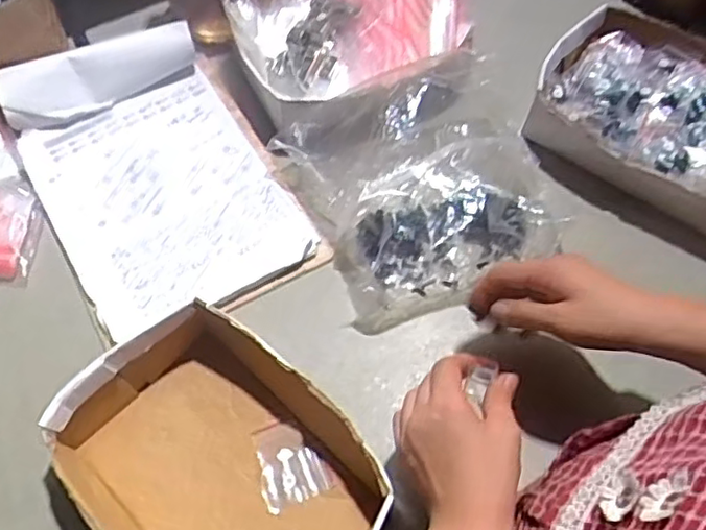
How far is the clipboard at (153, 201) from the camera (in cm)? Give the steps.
Opposite edges: (128, 99), (226, 309)
Actual size ≈ 23.1 cm
Apparent size = √((226 - 128)² + (309 - 99)²) = 232 px
Focal length ≈ 690 px
Depth = focal length × actual size / apparent size = 690 × 23.1 / 232 = 68.7 cm
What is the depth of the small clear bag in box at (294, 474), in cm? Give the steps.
Opposite edges: (270, 424), (305, 501)
Actual size ≈ 7.0 cm
Apparent size = √((305 - 270)² + (501 - 424)²) = 85 px
Depth = focal length × actual size / apparent size = 690 × 7.0 / 85 = 56.8 cm
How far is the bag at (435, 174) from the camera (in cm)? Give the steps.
Opposite edges: (358, 87), (465, 301)
Actual size ≈ 22.6 cm
Apparent size = √((465 - 358)² + (301 - 87)²) = 239 px
Depth = focal length × actual size / apparent size = 690 × 22.6 / 239 = 65.2 cm
